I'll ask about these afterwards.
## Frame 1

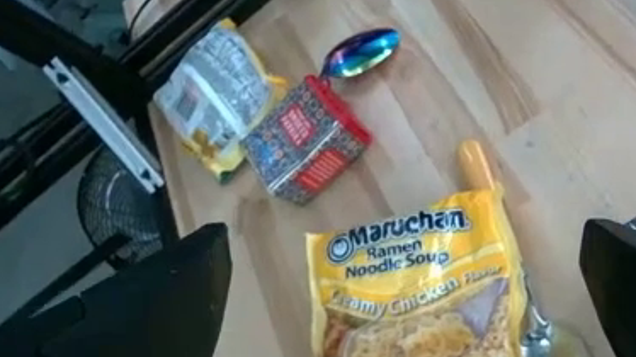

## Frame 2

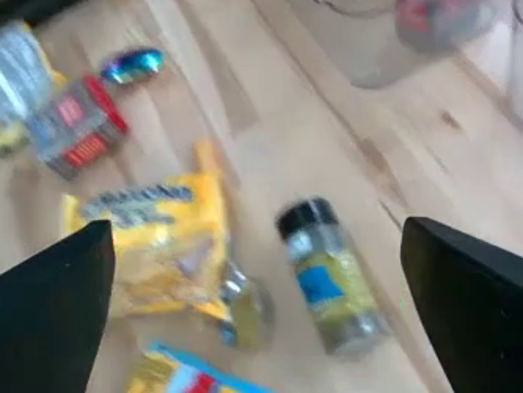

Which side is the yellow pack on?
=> Left
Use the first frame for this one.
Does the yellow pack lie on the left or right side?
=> Right
